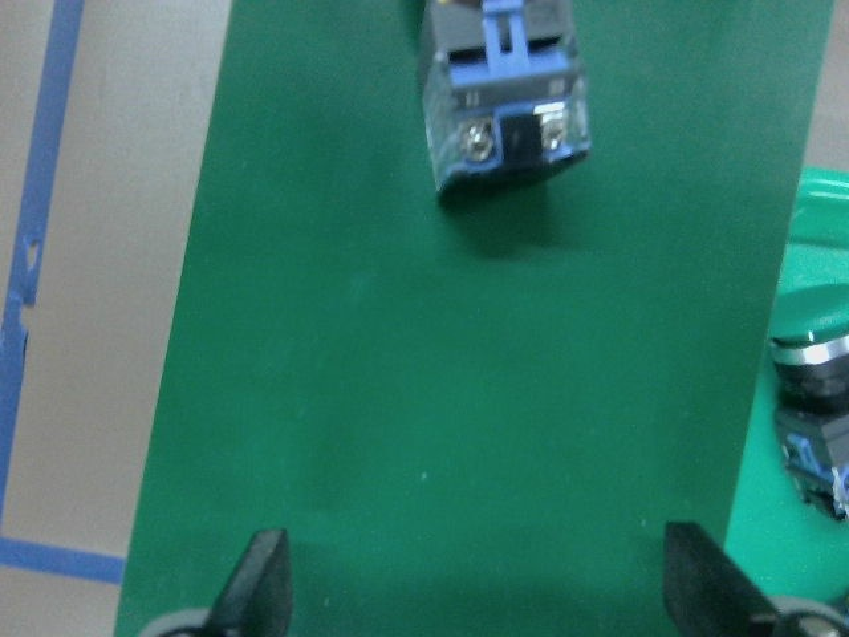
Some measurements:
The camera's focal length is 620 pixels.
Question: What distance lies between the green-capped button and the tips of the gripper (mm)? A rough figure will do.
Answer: The Euclidean distance from the gripper fingertips to the green-capped button is 161 millimeters.

